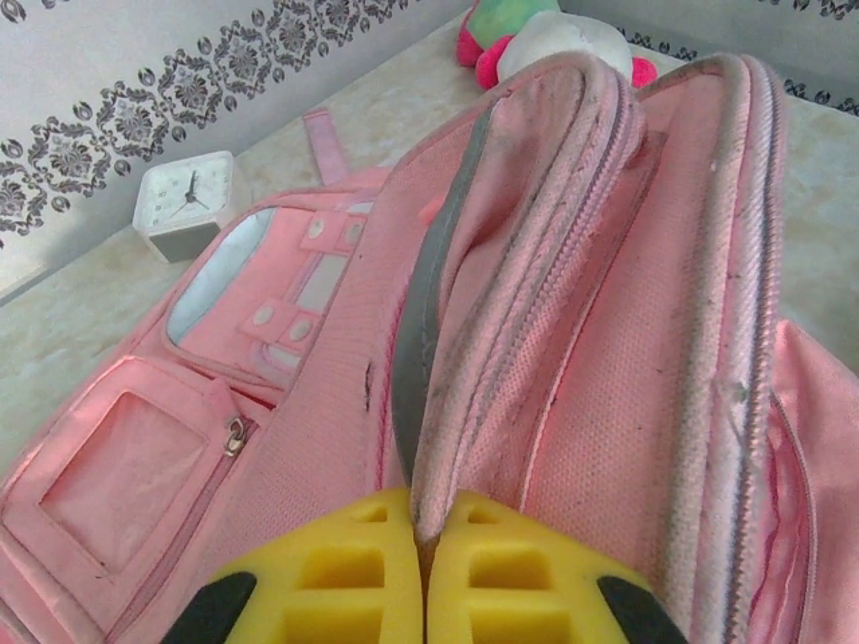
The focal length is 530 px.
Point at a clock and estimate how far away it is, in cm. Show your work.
Position in the image: (189, 197)
Edges: (145, 241), (231, 154)
Span in pixels = √((231 - 145)² + (241 - 154)²) = 122 px
Real span ≈ 10.6 cm
Distance from the camera = focal length · real span / span in pixels = 530 · 10.6 / 122 = 46.0 cm
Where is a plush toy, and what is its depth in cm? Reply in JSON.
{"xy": [505, 34], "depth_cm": 50.8}
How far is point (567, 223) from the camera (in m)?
0.099
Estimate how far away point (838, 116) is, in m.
0.474
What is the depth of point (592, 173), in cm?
10.2
